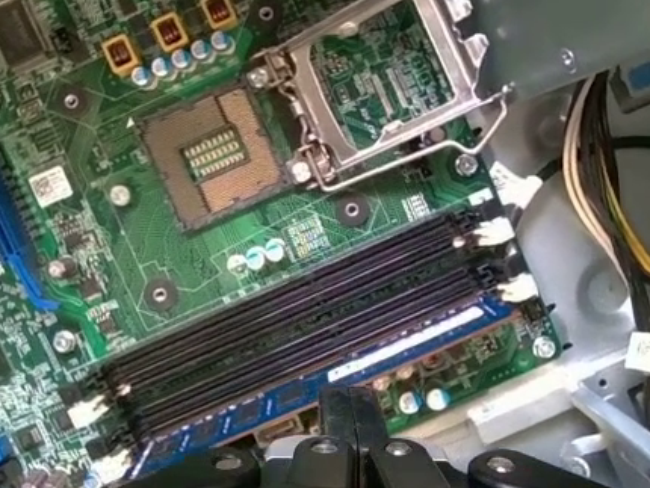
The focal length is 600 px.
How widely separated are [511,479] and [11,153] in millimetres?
191

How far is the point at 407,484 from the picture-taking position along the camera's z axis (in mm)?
104

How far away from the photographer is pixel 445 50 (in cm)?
18.6

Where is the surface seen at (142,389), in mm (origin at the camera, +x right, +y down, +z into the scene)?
(-65, 51, 211)

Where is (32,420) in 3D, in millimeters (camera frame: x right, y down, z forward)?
(-108, 65, 217)

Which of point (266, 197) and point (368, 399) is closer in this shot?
point (368, 399)

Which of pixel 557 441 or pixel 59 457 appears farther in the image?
pixel 557 441

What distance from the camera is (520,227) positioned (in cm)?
22.5

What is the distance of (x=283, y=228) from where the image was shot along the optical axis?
8.39 inches

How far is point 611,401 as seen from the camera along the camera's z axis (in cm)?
22.8

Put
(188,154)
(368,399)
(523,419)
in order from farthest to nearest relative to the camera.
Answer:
(523,419), (188,154), (368,399)

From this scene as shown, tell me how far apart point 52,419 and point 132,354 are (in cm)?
4.2

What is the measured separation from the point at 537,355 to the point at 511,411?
0.024 m

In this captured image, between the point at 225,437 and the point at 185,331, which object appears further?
the point at 185,331

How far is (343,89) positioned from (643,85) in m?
0.112

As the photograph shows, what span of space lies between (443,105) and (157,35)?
98mm

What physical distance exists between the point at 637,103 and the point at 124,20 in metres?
0.189

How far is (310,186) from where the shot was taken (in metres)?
0.208

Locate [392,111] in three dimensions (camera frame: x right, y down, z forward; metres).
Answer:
(0.024, -0.047, 0.210)

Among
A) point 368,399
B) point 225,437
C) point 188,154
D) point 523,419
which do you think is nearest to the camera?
point 368,399

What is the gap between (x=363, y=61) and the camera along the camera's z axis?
0.683ft

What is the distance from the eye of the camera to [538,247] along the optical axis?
22.7 centimetres

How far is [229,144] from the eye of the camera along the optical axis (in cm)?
20.8
